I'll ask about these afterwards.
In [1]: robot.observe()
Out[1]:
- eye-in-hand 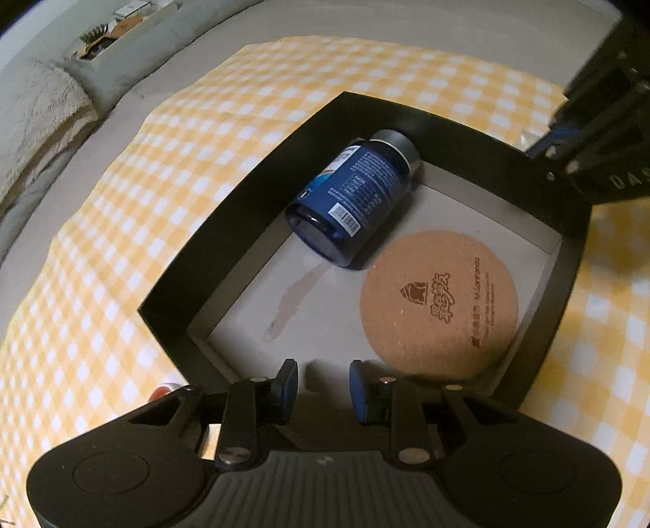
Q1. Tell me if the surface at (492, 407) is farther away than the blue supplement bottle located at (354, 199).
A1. no

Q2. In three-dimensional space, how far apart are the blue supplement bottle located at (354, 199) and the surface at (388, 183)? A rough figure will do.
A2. approximately 1 in

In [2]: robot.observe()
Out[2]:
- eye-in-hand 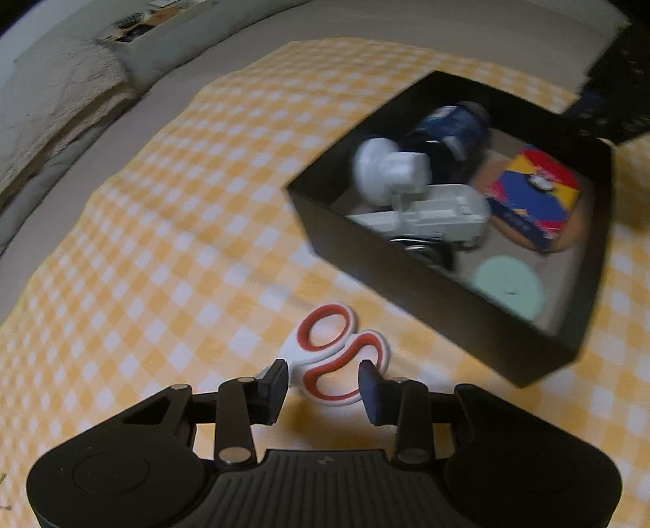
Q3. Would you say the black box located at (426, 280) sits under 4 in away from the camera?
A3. no

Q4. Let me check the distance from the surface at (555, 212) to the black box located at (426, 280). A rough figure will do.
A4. approximately 5 in

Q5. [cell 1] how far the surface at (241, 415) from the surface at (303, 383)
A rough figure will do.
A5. approximately 4 in

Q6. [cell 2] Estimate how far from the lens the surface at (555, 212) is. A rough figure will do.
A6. approximately 6 in

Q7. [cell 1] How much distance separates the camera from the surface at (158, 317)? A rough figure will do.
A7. approximately 6 in

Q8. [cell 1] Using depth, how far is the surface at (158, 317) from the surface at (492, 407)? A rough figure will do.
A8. approximately 7 in

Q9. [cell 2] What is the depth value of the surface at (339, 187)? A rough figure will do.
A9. approximately 8 in

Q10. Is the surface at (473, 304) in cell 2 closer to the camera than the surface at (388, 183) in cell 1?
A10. yes

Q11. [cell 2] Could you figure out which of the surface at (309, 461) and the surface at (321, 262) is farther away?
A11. the surface at (321, 262)

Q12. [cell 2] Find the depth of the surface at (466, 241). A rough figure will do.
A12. approximately 7 in

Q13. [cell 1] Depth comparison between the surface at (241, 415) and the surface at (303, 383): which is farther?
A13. the surface at (303, 383)

